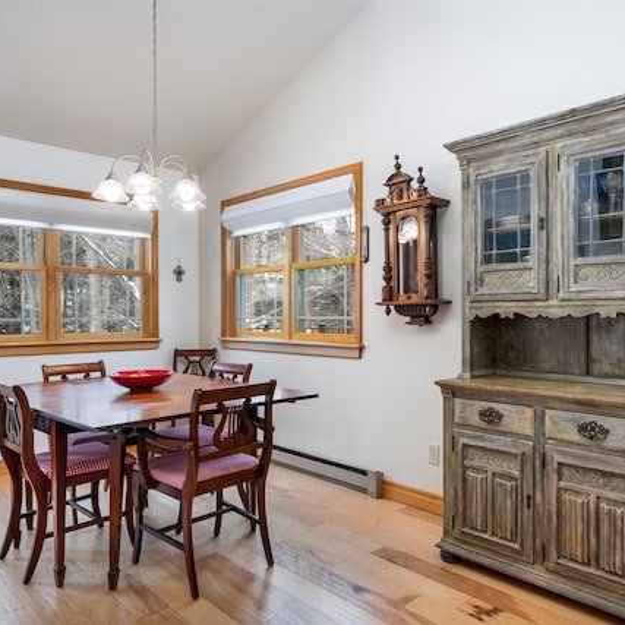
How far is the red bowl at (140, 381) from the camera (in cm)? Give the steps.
Edge pixels: (109, 377), (172, 374)
Real span ≈ 34.6 cm
Span in the image = sqrt((172 - 109)^2 + (377 - 374)^2) = 63 px
Focal length ≈ 550 px
Distance from the camera = focal length * real span / span in the image = 550 * 34.6 / 63 = 302.1 cm
